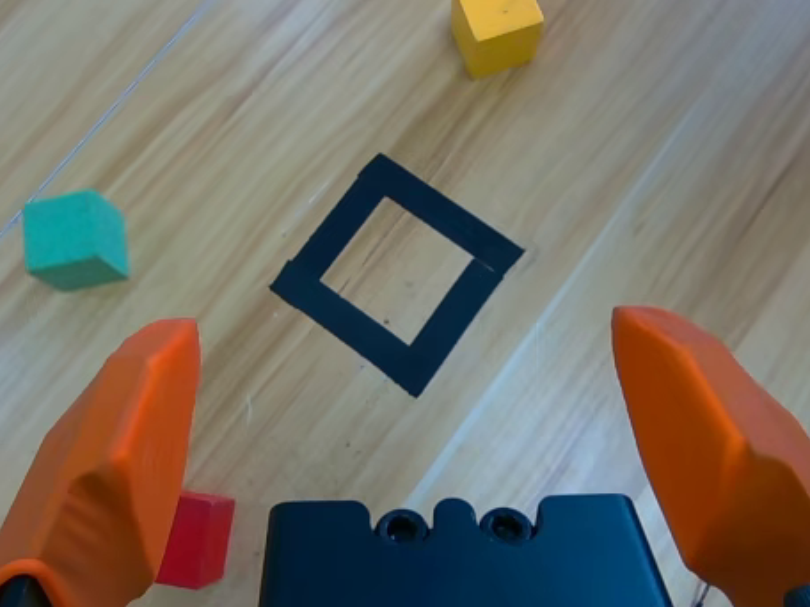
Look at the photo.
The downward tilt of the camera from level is 76 deg.
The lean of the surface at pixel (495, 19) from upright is 89 deg.
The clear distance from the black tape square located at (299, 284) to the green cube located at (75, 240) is 0.08 m.
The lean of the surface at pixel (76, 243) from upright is 89 deg.
